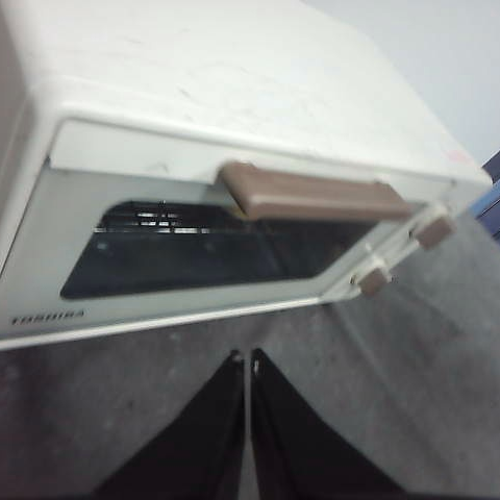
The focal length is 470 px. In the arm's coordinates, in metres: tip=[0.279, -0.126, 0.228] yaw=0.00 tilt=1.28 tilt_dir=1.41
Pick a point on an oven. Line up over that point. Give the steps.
Oven: pixel (220, 199)
Going straight down, the gripper lands: below the image
Offset right in the image ≈ -0.001 m
Offset up in the image ≈ 0.111 m
Image right, in the arm's axes = (cos(yaw), sin(yaw)) = (cos(0.00), sin(0.00)) = (1.000, 0.000)
Image up, in the arm's axes = (-sin(yaw), cos(yaw)) = (0.000, 1.000)
Move = offset right · image right + offset up · image up = -0.001 · (1.000, 0.000) + 0.111 · (0.000, 1.000) = (-0.001, 0.111) m
New position = tip + move = (0.279, -0.126) + (-0.001, 0.111) = (0.278, -0.015) m
Length of the move = √((-0.001)² + 0.111²) = 0.111 m
Lined up already (within 0.02 m)? 0.111 ≥ 0.02, so no
